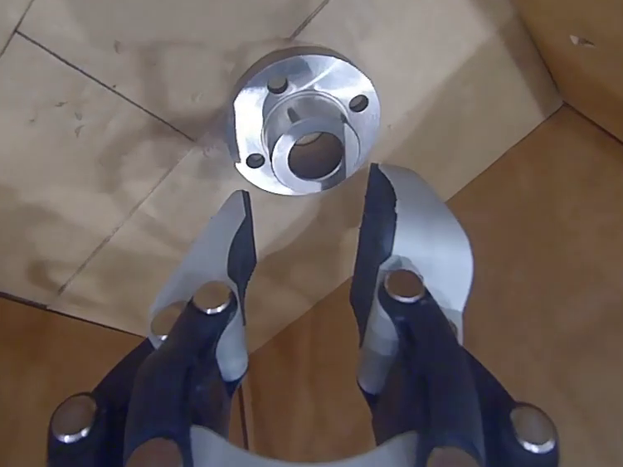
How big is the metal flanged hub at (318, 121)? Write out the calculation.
True size ≈ 5.3 cm
Edge pixels: (231, 121), (378, 121)
Size in the image = 378 - 231 = 147 px
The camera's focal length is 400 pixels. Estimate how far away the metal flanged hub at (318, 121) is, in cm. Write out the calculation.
Distance = focal length · true size / size in the image = 400 · 5.3 / 147 = 14.4 cm
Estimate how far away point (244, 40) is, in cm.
12.5
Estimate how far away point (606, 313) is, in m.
0.127
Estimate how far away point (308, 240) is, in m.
0.191
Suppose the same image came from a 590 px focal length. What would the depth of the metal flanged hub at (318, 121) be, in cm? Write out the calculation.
Distance = focal length · true size / size in the image = 590 · 5.3 / 147 = 21.3 cm
